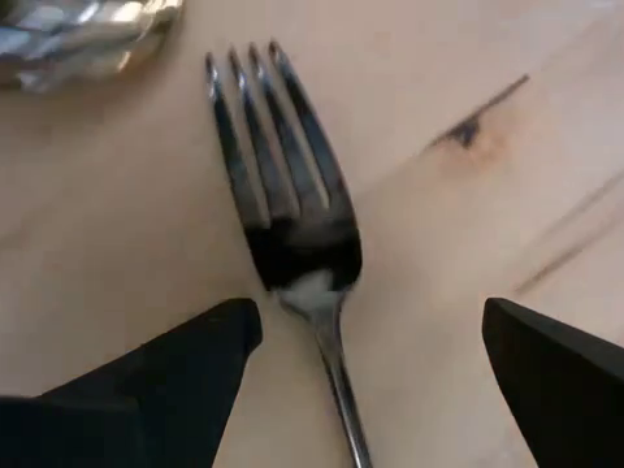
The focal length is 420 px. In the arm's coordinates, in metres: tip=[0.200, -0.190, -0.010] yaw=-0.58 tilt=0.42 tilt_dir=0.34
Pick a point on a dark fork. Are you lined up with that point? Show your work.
Dark fork: pixel (291, 222)
Where the gripper would land: (354, 311)
Offset right in the image ≈ -0.018 m
Offset up in the image ≈ 0.023 m
Image right, in the arm's axes = (cos(yaw), sin(yaw)) = (cos(-0.58), sin(-0.58)) = (0.836, -0.548)
Image up, in the arm's axes = (-sin(yaw), cos(yaw)) = (0.548, 0.836)
Move = offset right · image right + offset up · image up = -0.018 · (0.836, -0.548) + 0.023 · (0.548, 0.836) = (-0.002, 0.029) m
New position = tip + move = (0.200, -0.190) + (-0.002, 0.029) = (0.198, -0.161) m
Distance to move = √((-0.002)² + 0.029²) = 0.029 m
Lined up (within 0.02 m)? 0.029 ≥ 0.02, so no
